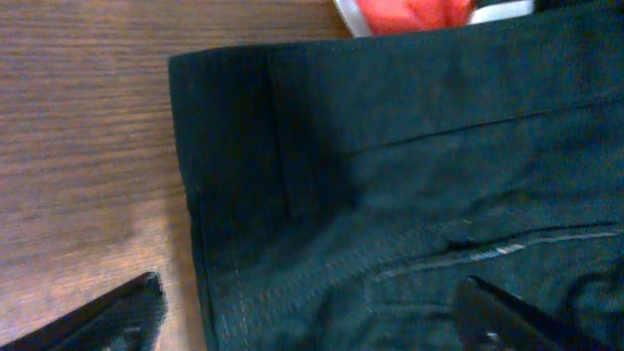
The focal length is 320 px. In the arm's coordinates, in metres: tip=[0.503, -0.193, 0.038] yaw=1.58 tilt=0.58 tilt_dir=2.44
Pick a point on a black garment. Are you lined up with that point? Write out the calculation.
Black garment: pixel (402, 161)
Where the gripper would land: (271, 258)
Error right in the image ≈ 0.062 m
Error up in the image ≈ 0.040 m
Image right, in the arm's axes = (cos(yaw), sin(yaw)) = (cos(1.58), sin(1.58)) = (-0.009, 1.000)
Image up, in the arm's axes = (-sin(yaw), cos(yaw)) = (-1.000, -0.009)
Move = error right × image right + error up × image up = 0.062 × (-0.009, 1.000) + 0.040 × (-1.000, -0.009) = (-0.041, 0.062) m
Goal = tip + move = (0.503, -0.193) + (-0.041, 0.062) = (0.462, -0.131) m
Distance to move = √((-0.041)² + 0.062²) = 0.074 m
Lined up (within 0.02 m)? 0.074 ≥ 0.02, so no
